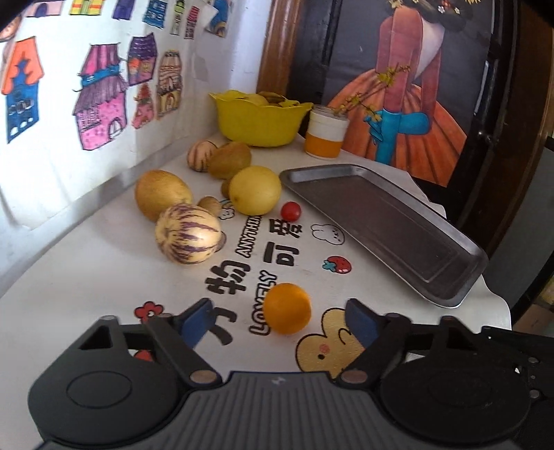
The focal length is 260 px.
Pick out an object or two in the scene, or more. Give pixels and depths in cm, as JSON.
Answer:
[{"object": "metal tray", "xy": [398, 221], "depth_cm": 33.4}, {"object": "white table", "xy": [104, 277], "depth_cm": 16.4}]

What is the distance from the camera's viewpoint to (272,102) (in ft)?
1.646

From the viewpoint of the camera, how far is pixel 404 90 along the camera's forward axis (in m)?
0.676

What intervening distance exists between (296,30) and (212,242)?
57.4cm

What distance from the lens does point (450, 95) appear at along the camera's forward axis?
0.653m

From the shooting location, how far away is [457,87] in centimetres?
62.8

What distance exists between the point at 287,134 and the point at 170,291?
393 millimetres

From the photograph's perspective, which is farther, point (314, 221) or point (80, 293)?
point (314, 221)

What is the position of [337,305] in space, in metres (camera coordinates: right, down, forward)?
(0.047, 0.051, 0.198)

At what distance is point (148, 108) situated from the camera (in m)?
0.257

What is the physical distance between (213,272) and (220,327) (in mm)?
54

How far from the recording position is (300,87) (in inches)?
28.16

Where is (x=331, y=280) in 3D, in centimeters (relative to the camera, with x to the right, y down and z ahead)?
(4.6, 3.5, 22.1)

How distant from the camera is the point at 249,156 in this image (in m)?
0.347

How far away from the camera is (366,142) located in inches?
31.67

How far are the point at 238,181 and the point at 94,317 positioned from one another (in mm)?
185

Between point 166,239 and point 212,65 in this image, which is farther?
point 212,65

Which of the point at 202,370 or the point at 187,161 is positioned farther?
the point at 187,161
